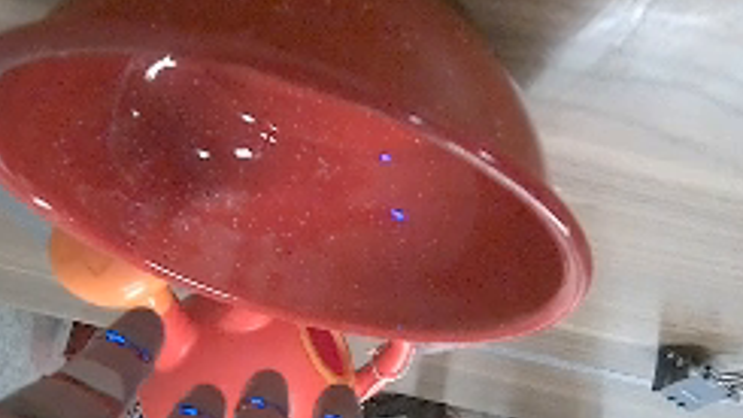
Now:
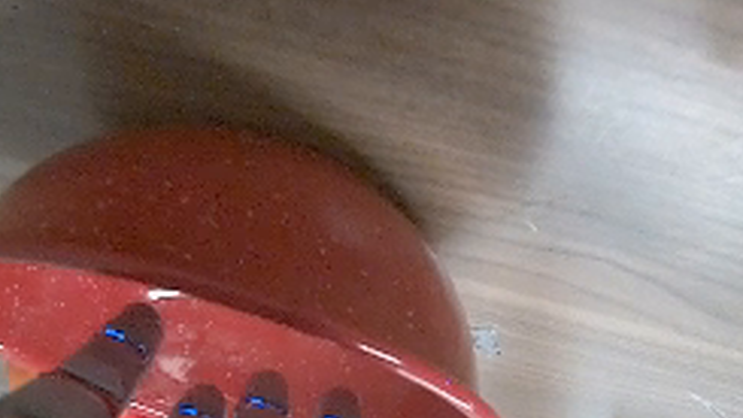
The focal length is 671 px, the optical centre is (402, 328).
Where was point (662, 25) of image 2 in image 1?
out of view
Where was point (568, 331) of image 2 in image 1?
[635, 189]
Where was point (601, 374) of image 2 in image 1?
[663, 241]
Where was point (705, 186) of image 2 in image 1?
out of view
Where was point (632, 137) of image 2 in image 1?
out of view
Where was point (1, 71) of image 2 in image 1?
out of view
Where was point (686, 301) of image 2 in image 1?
out of view
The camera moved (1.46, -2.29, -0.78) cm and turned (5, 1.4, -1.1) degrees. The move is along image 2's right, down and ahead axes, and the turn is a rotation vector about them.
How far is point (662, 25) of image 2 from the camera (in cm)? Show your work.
Same point in image 1: out of view, so can't triangulate
Depth by eye: about 11.5 cm
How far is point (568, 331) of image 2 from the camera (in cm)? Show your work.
Same point in image 1: (635, 189)
Lens distortion: small, but non-square pixels can throw off triangulation
Depth by eye: about 24.1 cm
